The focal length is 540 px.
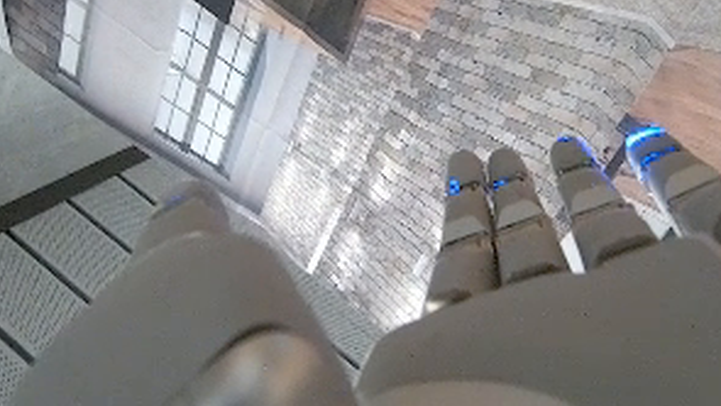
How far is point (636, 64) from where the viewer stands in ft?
2.064

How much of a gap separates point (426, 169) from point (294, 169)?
234 millimetres

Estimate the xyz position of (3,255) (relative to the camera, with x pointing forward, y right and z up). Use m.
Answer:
(1.575, -0.979, -0.124)

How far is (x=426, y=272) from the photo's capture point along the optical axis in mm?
876

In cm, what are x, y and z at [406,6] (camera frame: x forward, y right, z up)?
(72.5, 6.6, 25.2)

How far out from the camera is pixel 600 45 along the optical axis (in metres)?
0.638

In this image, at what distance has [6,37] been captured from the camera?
1.107 m

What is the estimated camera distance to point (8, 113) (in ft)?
4.826

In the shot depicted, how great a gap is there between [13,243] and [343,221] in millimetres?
1186

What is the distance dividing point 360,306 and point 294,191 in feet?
0.708

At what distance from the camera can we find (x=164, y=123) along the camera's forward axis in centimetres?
100.3

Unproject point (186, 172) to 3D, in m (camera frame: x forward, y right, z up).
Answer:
(1.024, -0.319, 0.057)

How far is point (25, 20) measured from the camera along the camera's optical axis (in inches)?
41.89

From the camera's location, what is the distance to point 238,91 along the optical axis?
35.59 inches

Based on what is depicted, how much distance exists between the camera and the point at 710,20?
0.578 meters

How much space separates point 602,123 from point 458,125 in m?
0.191

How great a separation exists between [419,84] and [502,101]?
0.120m
